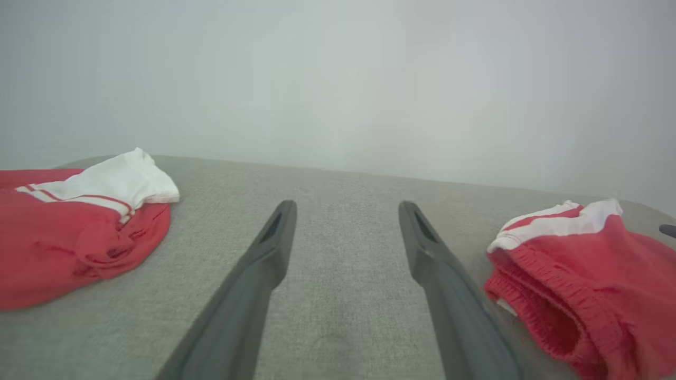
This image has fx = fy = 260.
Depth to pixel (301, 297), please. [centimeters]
18.0 centimeters.
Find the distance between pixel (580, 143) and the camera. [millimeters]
568 millimeters.
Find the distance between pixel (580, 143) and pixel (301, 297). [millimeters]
729 millimeters.
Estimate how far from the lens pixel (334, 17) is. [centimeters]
41.7 centimeters.
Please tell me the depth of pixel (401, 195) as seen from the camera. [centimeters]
32.5 centimeters.
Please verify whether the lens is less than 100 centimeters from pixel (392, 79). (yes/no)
Yes.
